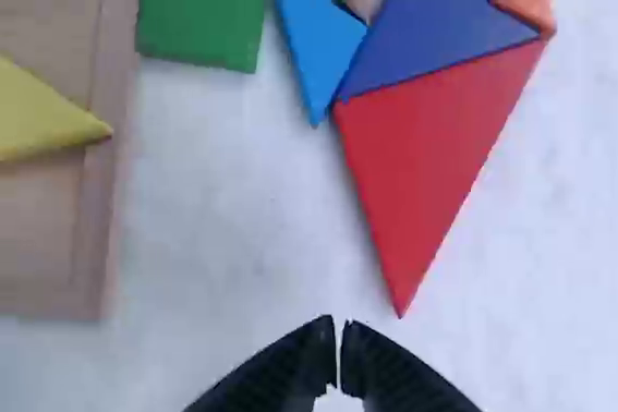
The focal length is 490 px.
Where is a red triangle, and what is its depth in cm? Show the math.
Pixel: (420, 135)
Edge pixels: (335, 106), (474, 180)
Apparent size = √((474 − 335)² + (180 − 106)²) = 157 px
Physical size ≈ 5.1 cm
Depth = focal length × physical size ÷ apparent size = 490 × 5.1 ÷ 157 = 15.9 cm
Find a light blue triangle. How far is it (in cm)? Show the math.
Pixel: (323, 33)
Edge pixels: (295, 62), (357, 45)
Apparent size = √((357 − 295)² + (62 − 45)²) = 64 px
Physical size ≈ 2.0 cm
Depth = focal length × physical size ÷ apparent size = 490 × 2.0 ÷ 64 = 15.3 cm
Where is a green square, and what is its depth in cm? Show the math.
Pixel: (216, 33)
Edge pixels: (139, 25), (259, 36)
Apparent size = √((259 − 139)² + (36 − 25)²) = 121 px
Physical size ≈ 3.7 cm
Depth = focal length × physical size ÷ apparent size = 490 × 3.7 ÷ 121 = 15.0 cm
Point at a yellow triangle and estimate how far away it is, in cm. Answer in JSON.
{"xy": [39, 122], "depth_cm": 15.2}
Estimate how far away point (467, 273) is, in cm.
16.8
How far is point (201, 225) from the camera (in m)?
0.167
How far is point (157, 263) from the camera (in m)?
0.166
